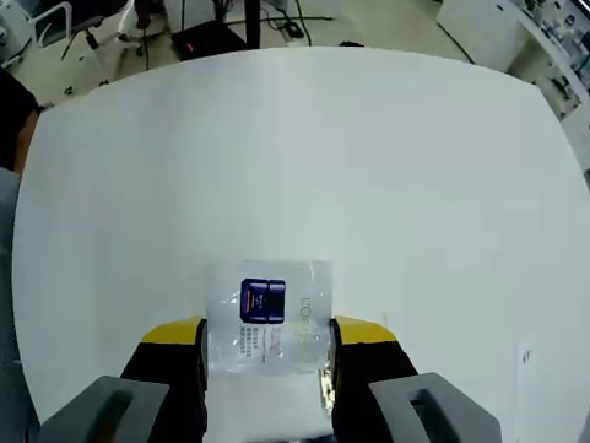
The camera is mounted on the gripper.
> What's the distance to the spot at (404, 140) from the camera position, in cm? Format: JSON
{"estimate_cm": 26.1}
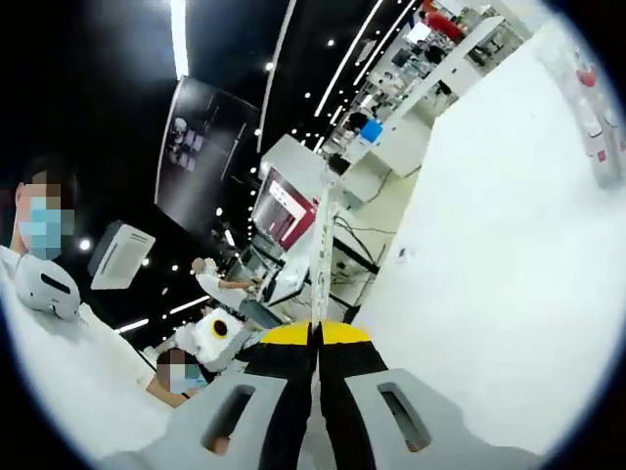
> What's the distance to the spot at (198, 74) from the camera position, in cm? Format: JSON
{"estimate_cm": 151.0}
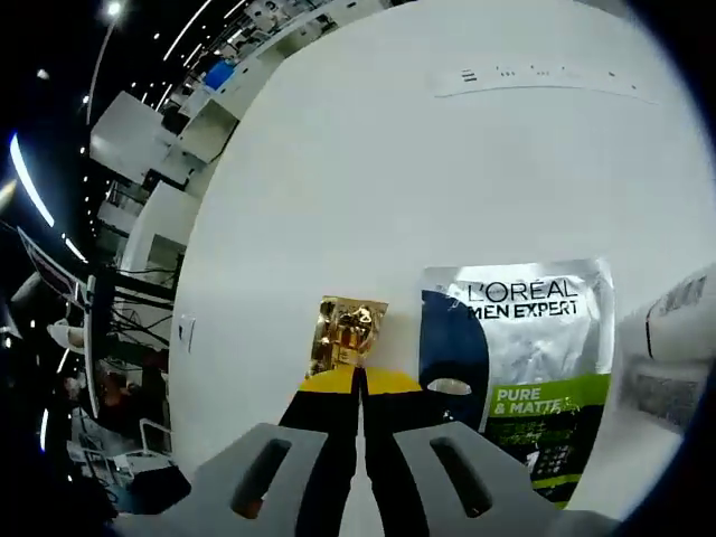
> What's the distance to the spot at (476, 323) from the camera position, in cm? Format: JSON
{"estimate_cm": 11.3}
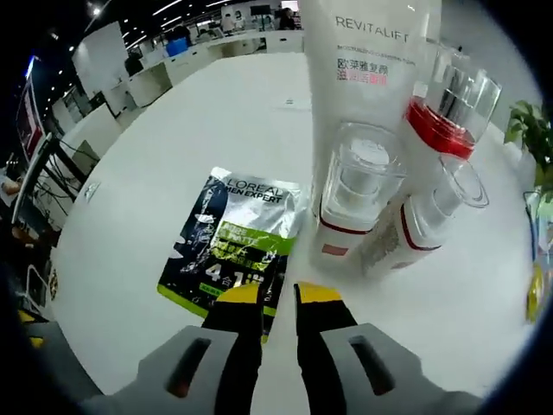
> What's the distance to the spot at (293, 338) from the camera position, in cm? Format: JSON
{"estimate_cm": 12.2}
